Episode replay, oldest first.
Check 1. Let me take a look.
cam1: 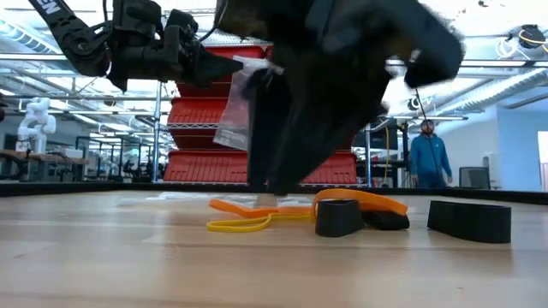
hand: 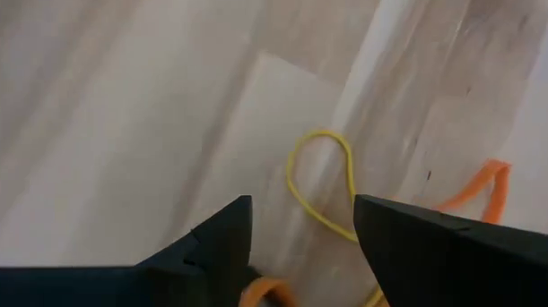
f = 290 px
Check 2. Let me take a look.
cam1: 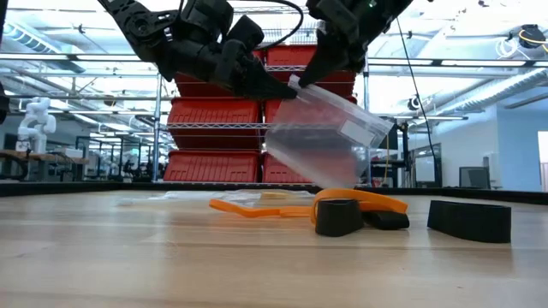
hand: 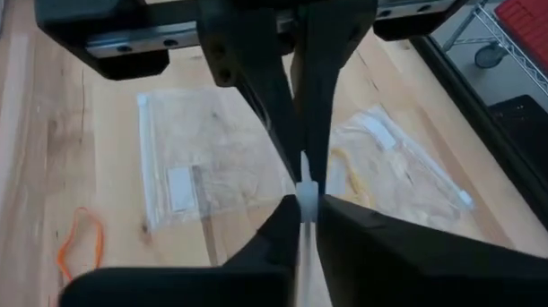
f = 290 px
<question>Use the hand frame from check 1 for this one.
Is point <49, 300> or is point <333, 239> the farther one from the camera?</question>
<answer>point <333, 239></answer>
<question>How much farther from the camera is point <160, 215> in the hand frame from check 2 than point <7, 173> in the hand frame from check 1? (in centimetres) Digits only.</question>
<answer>15.2</answer>
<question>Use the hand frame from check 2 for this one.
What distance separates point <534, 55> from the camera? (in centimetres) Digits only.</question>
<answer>100.3</answer>
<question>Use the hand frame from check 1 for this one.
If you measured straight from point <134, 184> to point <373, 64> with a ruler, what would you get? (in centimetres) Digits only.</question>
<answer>12.2</answer>
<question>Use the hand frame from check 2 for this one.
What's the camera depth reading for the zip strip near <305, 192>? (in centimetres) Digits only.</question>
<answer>10.5</answer>
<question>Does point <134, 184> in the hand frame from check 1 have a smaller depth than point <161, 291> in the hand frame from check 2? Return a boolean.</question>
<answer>False</answer>
